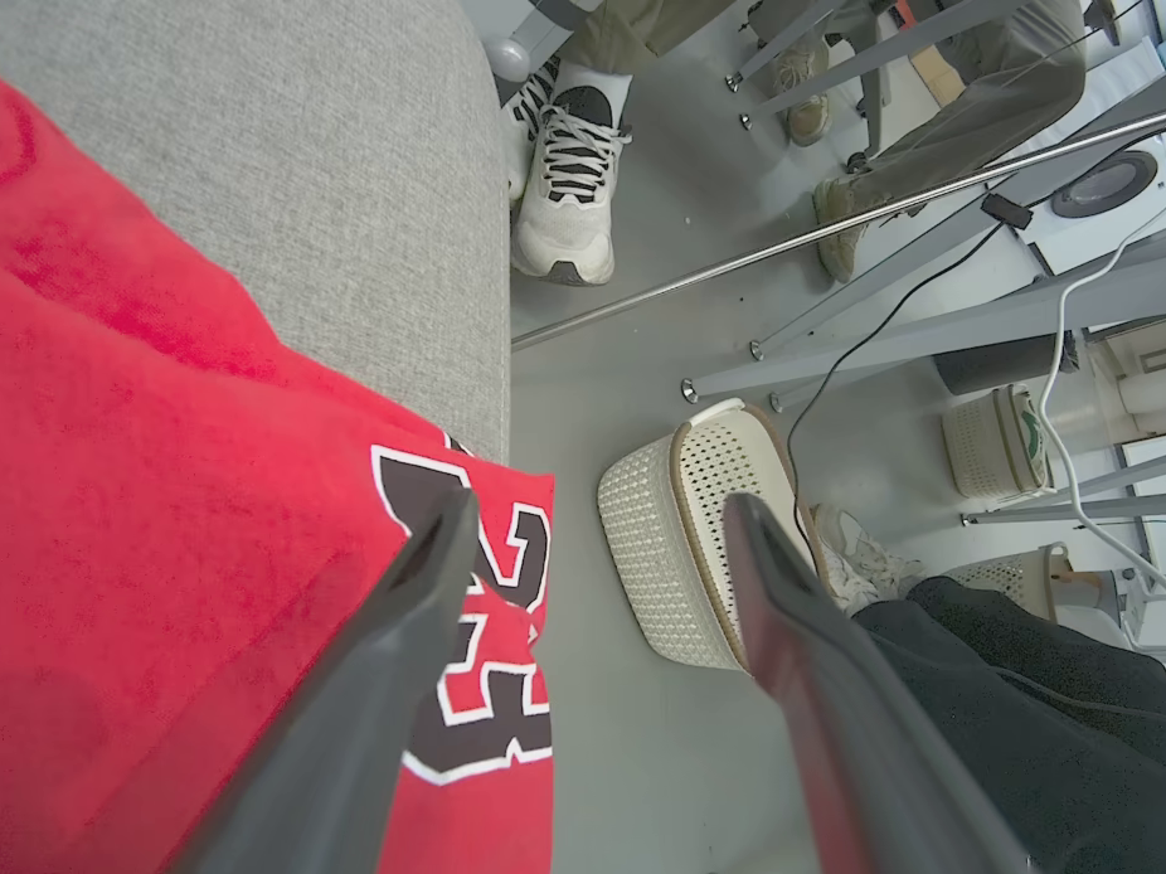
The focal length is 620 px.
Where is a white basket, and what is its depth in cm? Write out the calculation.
Location: (995, 423)
Edges: (984, 395), (1007, 497)
Apparent size = √((1007 − 984)² + (497 − 395)²) = 105 px
Real size ≈ 27.4 cm
Depth = focal length × real size ÷ apparent size = 620 × 27.4 ÷ 105 = 161.8 cm
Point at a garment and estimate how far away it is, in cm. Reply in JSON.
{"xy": [100, 495], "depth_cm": 10.7}
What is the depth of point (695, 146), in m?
1.22
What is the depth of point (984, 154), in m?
1.25
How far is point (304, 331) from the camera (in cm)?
17.7
